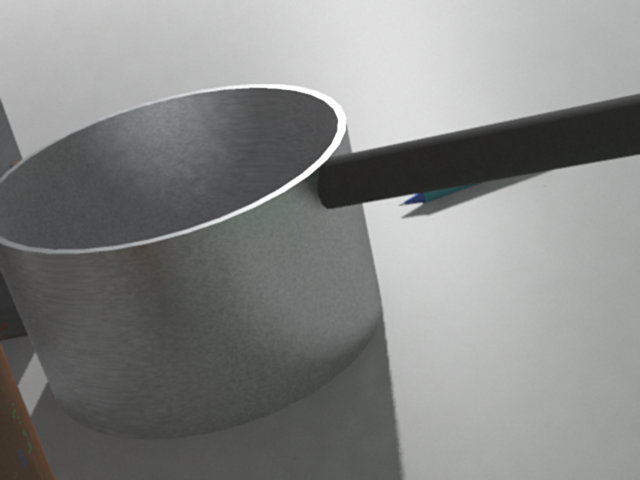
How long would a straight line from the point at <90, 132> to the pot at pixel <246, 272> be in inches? 6.6
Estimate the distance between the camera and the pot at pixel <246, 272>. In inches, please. 19.3
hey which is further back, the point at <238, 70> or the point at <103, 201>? point at <238, 70>
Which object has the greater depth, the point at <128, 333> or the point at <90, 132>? point at <90, 132>
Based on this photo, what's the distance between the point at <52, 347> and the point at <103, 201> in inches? 4.9
